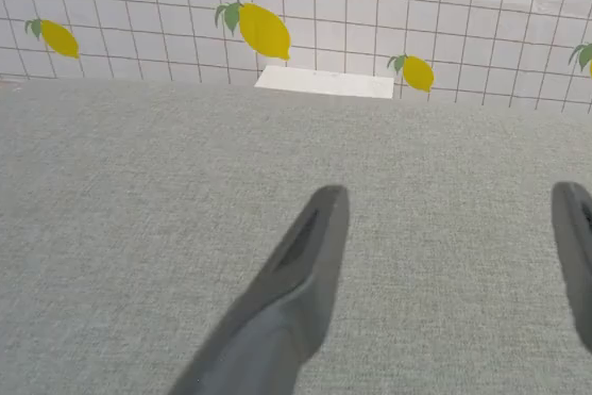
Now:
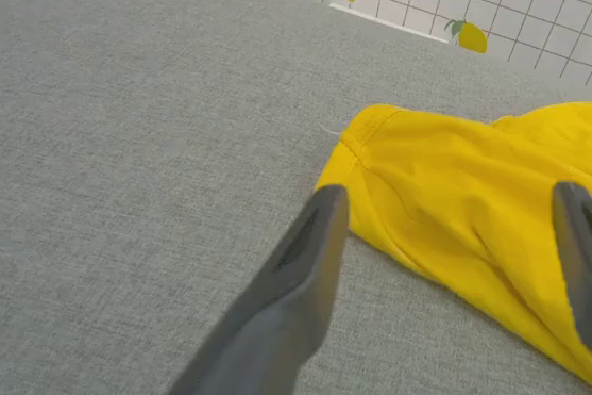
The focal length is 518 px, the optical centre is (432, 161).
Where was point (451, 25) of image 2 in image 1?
[393, 61]
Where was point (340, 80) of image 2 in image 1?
[268, 179]
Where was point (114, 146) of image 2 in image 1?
[11, 335]
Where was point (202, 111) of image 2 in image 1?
[112, 261]
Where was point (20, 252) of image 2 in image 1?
out of view
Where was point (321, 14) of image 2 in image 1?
[241, 101]
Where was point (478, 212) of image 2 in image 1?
moved
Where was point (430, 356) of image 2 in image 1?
out of view
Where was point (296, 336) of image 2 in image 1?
on the gripper
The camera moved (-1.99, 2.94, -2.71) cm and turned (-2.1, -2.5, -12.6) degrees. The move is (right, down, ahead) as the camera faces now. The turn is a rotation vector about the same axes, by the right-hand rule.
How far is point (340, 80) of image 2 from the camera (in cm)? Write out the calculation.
Same point in image 1: (268, 179)
Lens distortion: small
With the camera's turn undone = (268, 179) rotated by (2.1, 2.5, 12.6) degrees = (294, 127)
Parallax in y = 127 − 80 = 47 px
Pixels from centre = 127 − 161 = -34 px
Depth = (focal length × move down − pixels from centre × move ahead) ÷ parallax = (518 × 2.94 − (-34) × (-2.71)) ÷ 47 = (1522.92 − 92.14) ÷ 47 = 1430.78 ÷ 47 = 30.4 cm
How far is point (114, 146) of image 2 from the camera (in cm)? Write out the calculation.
Same point in image 1: (11, 335)
Lens distortion: too large to triangulate
Estimated depth ≈ 21.9 cm
